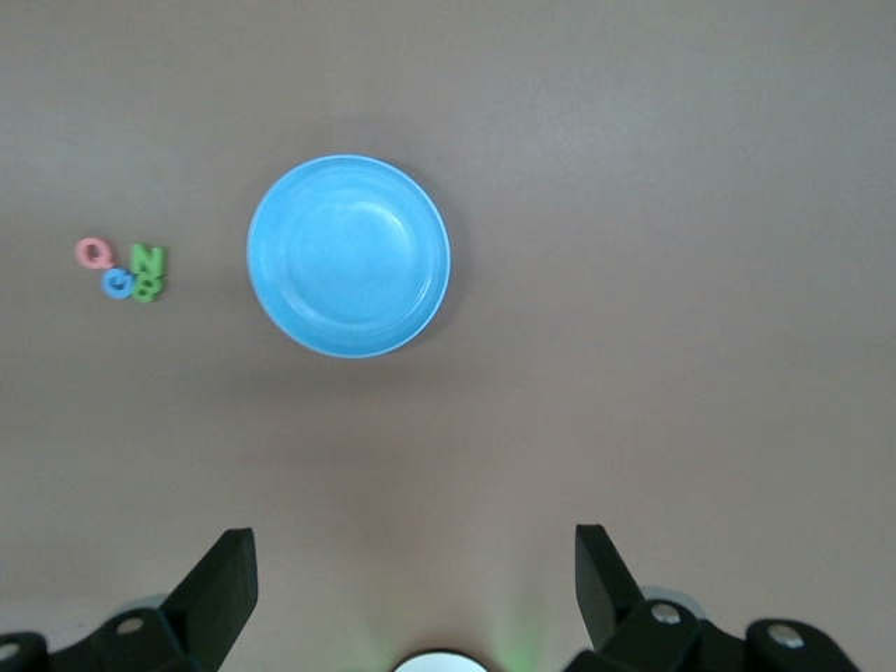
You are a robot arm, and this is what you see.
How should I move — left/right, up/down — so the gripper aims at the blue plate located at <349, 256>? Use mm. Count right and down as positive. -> -88, -97
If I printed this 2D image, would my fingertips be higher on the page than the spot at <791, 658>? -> yes
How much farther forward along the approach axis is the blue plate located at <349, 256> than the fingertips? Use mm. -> 400
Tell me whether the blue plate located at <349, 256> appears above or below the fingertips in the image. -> above
